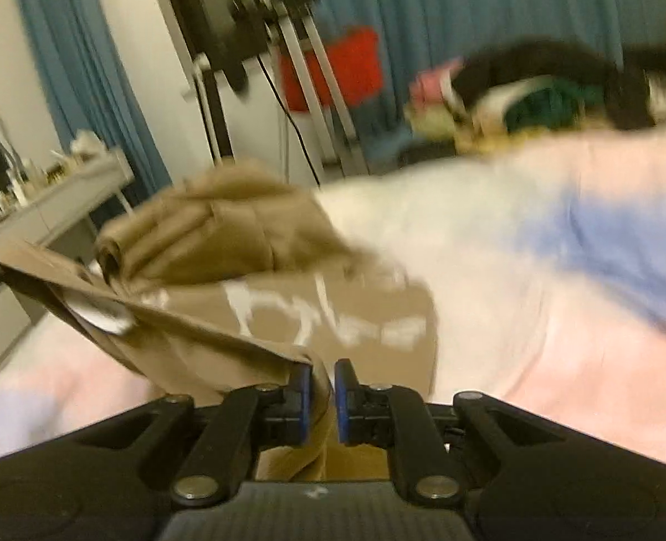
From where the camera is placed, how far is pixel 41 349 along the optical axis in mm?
442

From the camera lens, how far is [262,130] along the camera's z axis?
1631mm

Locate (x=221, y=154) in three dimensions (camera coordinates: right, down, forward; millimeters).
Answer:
(-320, -335, 1134)

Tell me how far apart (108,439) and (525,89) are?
1.126 meters

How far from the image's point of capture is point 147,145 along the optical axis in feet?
5.607

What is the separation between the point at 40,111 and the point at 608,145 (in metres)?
2.153

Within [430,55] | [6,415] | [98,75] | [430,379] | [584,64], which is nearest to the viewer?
[430,379]

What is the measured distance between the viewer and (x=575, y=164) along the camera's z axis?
43.7cm

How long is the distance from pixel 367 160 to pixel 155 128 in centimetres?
107.7

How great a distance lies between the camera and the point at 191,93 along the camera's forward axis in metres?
1.615

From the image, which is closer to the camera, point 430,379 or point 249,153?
point 430,379

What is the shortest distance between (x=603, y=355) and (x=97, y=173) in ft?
5.693

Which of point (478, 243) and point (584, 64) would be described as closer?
point (478, 243)

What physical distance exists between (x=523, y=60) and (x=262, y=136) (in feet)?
3.551

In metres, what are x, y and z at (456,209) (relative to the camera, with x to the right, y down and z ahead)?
(0.137, -0.068, 0.442)

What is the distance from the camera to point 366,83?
1086 millimetres

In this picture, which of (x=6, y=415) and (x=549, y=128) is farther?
(x=549, y=128)

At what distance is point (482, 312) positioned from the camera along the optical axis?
12.26 inches

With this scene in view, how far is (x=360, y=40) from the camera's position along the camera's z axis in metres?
1.012

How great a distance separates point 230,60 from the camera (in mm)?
1490

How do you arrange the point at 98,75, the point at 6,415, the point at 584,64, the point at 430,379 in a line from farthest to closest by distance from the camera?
the point at 98,75 → the point at 584,64 → the point at 6,415 → the point at 430,379

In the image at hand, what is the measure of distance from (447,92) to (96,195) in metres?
1.346

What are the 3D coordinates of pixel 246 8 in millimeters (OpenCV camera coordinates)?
(-193, -603, 796)
